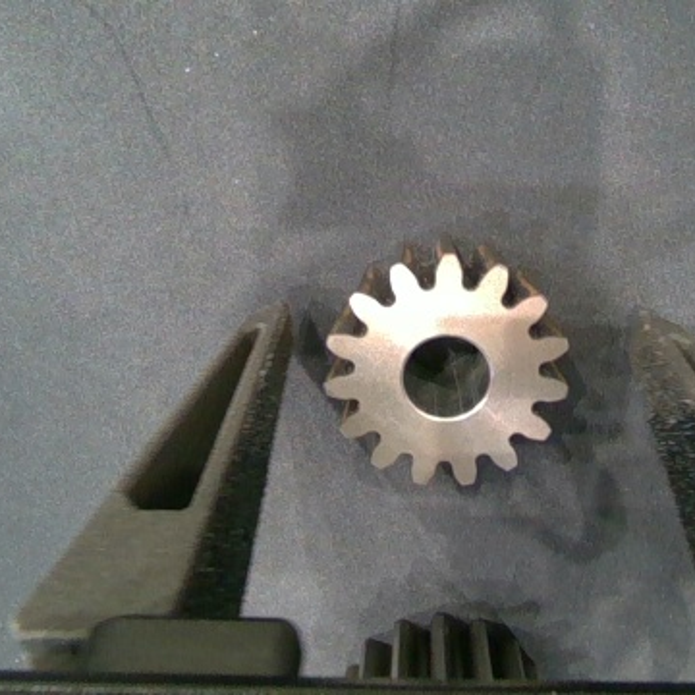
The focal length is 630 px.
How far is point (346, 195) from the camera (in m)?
0.125
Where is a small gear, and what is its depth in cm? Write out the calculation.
Location: (416, 398)
Edge pixels: (371, 434), (530, 284)
Size in pixels = √((530 - 371)² + (434 - 284)²) = 219 px
Real size ≈ 3.9 cm
Distance = focal length × real size / size in pixels = 630 × 3.9 / 219 = 11.2 cm
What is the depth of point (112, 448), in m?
0.142
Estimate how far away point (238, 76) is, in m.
0.118
